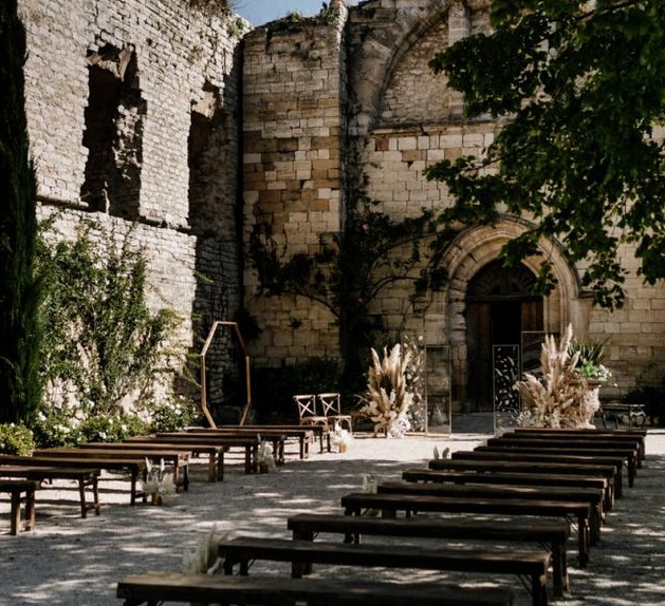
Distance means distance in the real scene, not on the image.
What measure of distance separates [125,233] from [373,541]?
7599 millimetres

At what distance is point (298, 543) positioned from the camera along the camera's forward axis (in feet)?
12.9

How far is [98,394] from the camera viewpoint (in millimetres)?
11329

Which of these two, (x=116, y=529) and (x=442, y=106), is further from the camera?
(x=442, y=106)

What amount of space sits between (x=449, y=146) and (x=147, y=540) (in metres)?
10.9

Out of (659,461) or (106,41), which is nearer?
(659,461)

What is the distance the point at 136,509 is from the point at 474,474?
273cm

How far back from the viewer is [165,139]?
13169 mm

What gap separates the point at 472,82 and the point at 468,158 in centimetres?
72

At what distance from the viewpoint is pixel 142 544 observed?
557cm

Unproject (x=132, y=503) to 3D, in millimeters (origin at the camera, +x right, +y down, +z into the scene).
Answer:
(-1567, 1572, 7089)

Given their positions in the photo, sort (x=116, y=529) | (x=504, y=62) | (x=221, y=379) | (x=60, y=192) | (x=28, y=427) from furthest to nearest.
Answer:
(x=221, y=379), (x=60, y=192), (x=28, y=427), (x=504, y=62), (x=116, y=529)

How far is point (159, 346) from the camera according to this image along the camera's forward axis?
496 inches

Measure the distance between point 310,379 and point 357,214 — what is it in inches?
121

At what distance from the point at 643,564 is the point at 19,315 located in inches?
261

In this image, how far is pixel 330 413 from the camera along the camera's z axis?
14.0 meters

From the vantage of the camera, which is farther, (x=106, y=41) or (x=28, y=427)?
(x=106, y=41)

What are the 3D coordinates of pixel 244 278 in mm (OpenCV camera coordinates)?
(-1524, -433, 15610)

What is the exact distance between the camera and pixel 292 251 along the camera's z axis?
15362 millimetres

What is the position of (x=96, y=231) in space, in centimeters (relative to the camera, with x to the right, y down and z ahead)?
(-300, -91, 1149)

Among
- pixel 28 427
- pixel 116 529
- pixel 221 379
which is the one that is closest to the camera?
pixel 116 529

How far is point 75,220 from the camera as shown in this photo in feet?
36.6

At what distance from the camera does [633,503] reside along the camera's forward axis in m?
6.94
